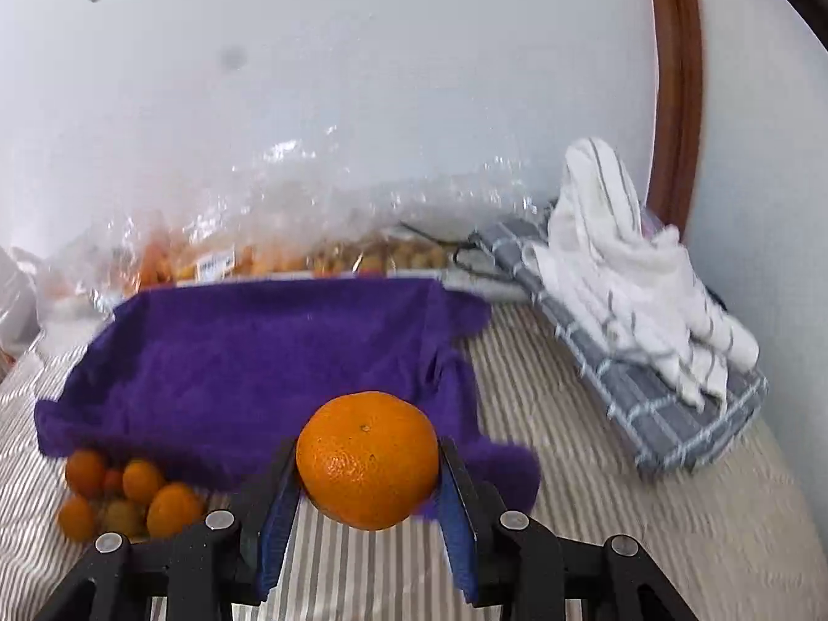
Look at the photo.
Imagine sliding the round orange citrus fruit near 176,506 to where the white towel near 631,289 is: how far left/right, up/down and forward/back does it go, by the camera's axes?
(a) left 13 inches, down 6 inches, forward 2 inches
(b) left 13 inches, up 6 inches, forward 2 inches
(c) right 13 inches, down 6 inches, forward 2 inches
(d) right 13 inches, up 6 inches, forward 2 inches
d
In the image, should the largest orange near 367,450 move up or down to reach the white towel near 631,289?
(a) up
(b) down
a
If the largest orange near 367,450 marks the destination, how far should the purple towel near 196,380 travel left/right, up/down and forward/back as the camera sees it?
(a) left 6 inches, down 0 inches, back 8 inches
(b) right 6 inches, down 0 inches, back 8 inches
b
